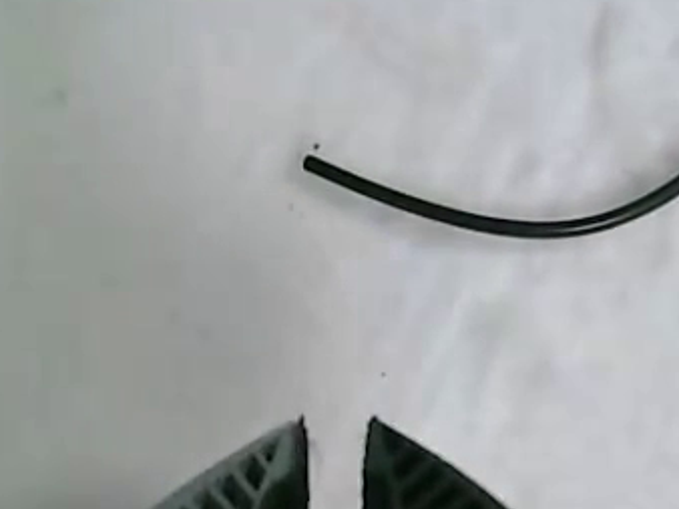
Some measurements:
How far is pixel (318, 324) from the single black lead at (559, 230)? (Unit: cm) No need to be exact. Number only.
4
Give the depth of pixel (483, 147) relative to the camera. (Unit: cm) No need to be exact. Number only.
16
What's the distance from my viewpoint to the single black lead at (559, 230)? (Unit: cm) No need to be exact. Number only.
16
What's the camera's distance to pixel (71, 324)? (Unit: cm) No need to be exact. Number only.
16
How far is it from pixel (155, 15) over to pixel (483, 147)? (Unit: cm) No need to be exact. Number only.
6
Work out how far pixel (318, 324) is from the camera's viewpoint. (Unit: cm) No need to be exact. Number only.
16
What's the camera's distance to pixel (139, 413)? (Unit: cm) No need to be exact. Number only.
16
